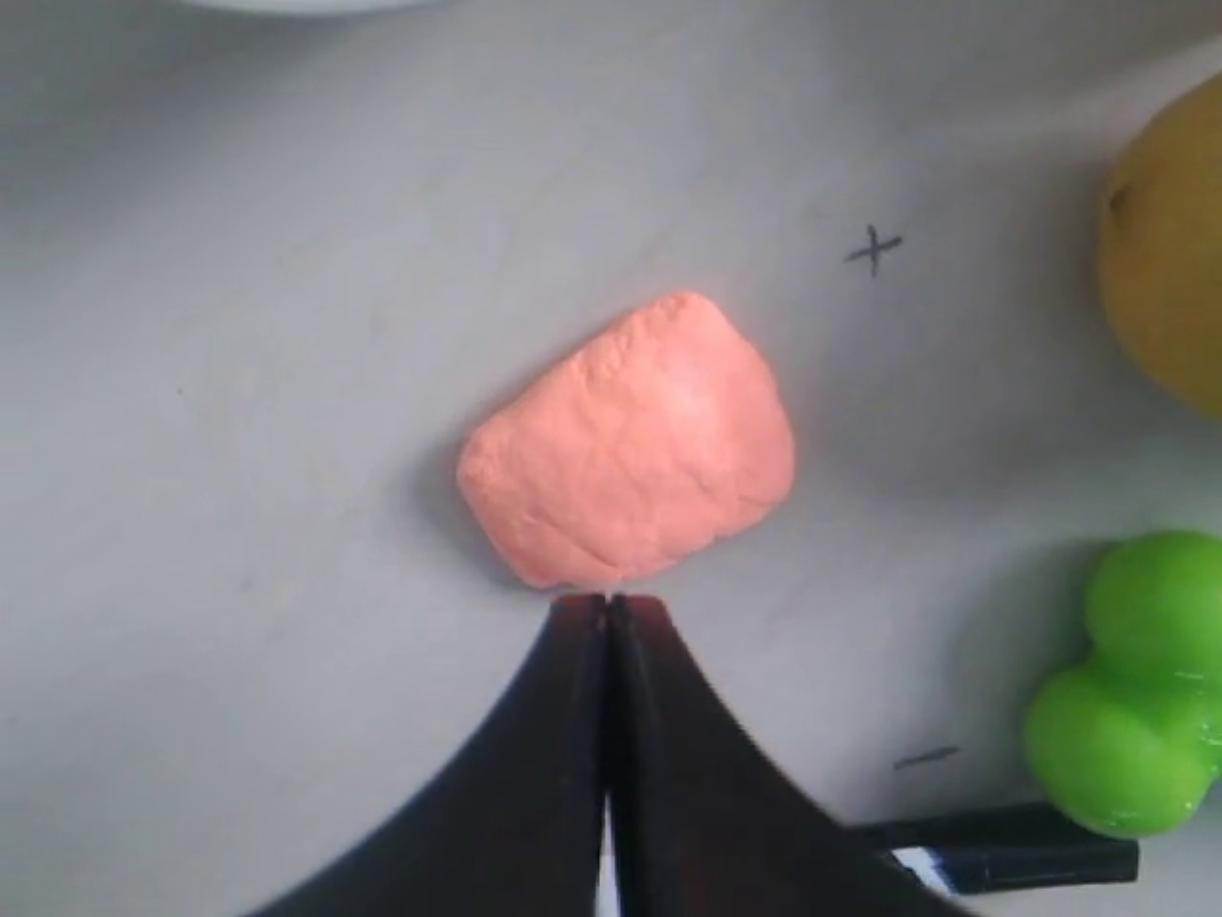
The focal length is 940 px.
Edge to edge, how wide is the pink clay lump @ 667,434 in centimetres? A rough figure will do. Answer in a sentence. The real-world width of the pink clay lump @ 667,434 is close to 4 cm.
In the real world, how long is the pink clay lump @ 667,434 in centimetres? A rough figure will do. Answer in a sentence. The maximum extent of the pink clay lump @ 667,434 is roughly 6 cm.
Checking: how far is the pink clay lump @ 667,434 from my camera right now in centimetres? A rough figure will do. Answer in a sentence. In camera coordinates, the pink clay lump @ 667,434 has a depth of 17 cm.
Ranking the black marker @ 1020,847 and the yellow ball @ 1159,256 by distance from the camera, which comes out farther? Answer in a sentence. Ranking the black marker @ 1020,847 and the yellow ball @ 1159,256 by depth, the farther comes out as the black marker.
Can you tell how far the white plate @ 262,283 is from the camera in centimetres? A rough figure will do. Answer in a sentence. Relative to the camera, the white plate @ 262,283 sits at a depth of 17 cm.
